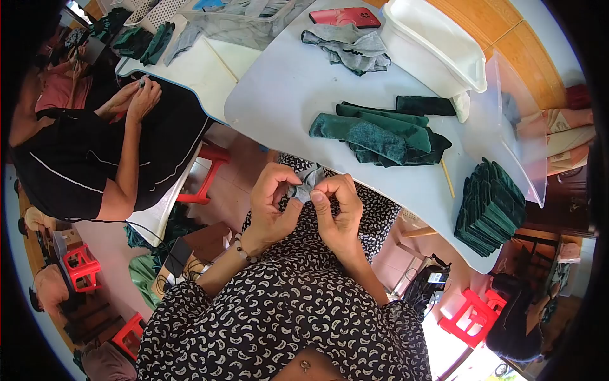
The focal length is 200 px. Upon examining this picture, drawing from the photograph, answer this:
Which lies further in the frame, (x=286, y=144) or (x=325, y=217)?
(x=286, y=144)

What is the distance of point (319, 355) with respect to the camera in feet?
0.473

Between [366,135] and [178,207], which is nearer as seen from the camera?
[366,135]

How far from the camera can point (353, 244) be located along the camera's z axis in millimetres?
285

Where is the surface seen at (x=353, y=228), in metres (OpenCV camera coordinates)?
(0.070, 0.060, 0.269)

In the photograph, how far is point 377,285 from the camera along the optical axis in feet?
1.087

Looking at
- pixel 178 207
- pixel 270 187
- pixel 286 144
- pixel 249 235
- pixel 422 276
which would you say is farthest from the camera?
pixel 178 207

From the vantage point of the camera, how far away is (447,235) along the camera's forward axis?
33.4 centimetres

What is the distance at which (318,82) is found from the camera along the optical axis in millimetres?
329

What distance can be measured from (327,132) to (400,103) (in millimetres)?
163

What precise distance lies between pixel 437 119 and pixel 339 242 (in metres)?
0.337

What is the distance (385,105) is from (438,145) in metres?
0.134

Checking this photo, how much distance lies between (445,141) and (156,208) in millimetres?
920

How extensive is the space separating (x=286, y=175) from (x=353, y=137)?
124 mm

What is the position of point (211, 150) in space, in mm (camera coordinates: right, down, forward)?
(-476, -180, 907)

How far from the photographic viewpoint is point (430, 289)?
699 millimetres

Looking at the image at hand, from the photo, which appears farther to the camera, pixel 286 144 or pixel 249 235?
pixel 286 144

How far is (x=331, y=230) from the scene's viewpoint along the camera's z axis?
0.262 metres

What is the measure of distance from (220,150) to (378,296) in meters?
0.977

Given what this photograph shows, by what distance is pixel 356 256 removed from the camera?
0.979 ft

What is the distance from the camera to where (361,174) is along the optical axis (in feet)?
1.088

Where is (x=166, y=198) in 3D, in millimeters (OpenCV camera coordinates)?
(-518, 47, 599)

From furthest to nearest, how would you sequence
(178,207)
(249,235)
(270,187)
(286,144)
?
1. (178,207)
2. (286,144)
3. (249,235)
4. (270,187)
